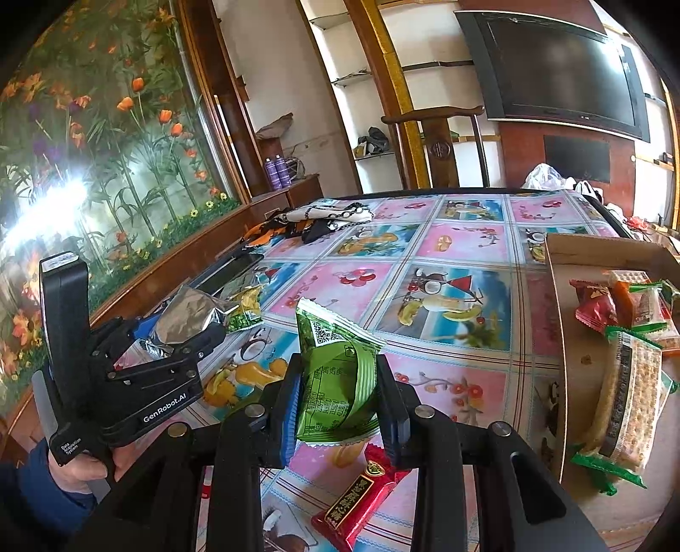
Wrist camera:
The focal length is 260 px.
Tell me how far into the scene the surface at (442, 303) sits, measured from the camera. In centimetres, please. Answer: approximately 25.1 centimetres
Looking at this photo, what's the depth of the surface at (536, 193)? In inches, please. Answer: approximately 16.3 inches
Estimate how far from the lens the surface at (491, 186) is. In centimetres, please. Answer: approximately 129.2 centimetres
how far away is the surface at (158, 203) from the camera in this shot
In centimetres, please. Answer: approximately 102.9 centimetres
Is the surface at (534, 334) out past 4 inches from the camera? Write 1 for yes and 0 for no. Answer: 1
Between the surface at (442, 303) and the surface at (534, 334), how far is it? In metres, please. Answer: approximately 0.100 metres
